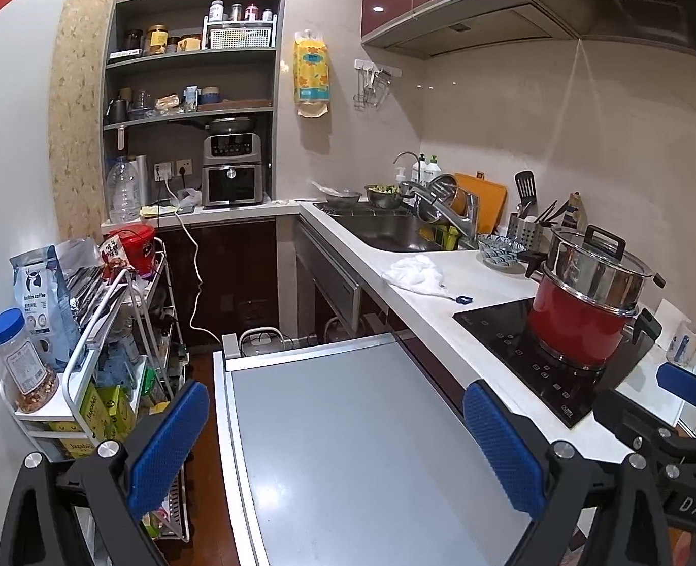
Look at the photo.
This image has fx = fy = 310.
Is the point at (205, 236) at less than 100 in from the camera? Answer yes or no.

Yes.

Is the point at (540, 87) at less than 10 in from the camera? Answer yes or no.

No.

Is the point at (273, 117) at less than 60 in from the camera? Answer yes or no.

Yes.

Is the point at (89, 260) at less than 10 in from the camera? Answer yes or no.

No.

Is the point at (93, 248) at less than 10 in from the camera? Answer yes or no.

No.

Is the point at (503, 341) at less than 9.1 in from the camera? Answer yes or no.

No.

